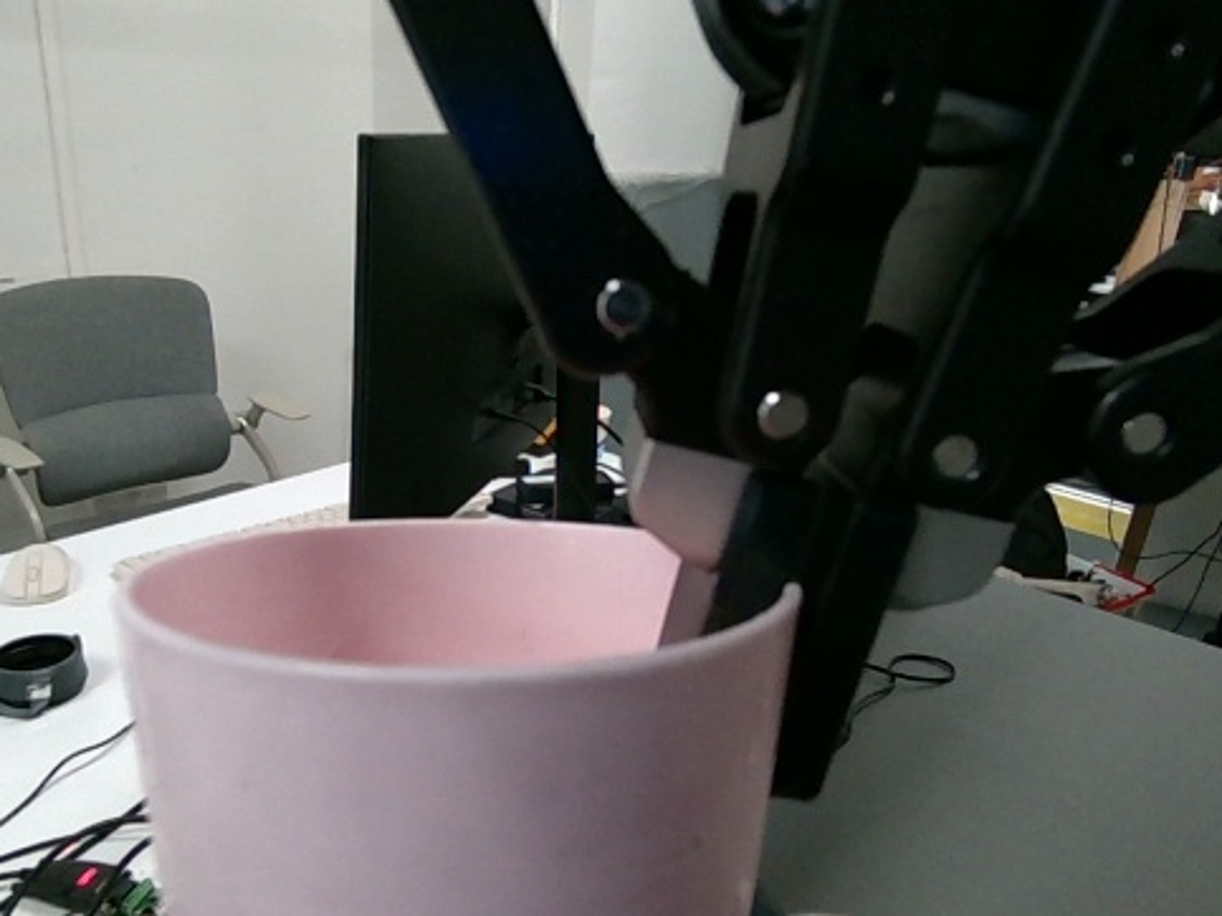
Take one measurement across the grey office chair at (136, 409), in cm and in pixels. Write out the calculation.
Physical size ≈ 43.9 cm
Edges: (101, 277), (157, 485)
Size in pixels = √((157 − 101)² + (485 − 277)²) = 215 px
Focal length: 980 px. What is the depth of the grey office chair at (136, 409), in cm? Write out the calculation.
Depth = focal length × physical size / size in pixels = 980 × 43.9 / 215 = 200.1 cm
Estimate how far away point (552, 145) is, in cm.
9.8
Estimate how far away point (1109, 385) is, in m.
0.117
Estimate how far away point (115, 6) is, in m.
2.003
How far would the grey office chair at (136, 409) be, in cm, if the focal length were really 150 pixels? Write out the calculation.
Depth = focal length × physical size / size in pixels = 150 × 43.9 / 215 = 30.6 cm
